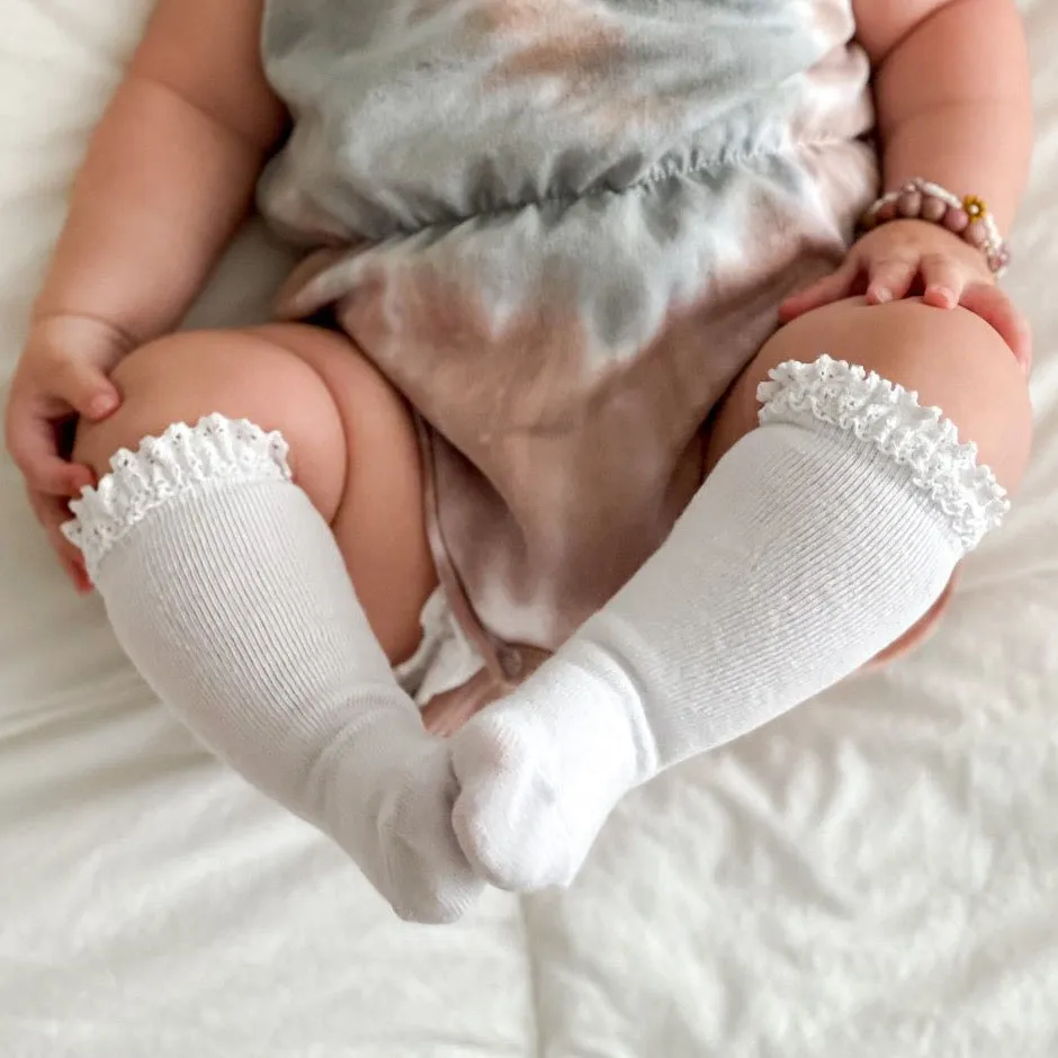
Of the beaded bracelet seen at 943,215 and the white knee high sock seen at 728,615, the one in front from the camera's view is the white knee high sock.
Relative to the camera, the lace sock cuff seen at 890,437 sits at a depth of 520mm.
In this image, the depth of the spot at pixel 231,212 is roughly 672mm.
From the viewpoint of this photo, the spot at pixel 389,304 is 622mm away.
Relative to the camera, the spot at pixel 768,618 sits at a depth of 514mm.
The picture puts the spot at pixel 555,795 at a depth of 494mm.
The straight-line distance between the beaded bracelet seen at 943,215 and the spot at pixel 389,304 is 188mm.
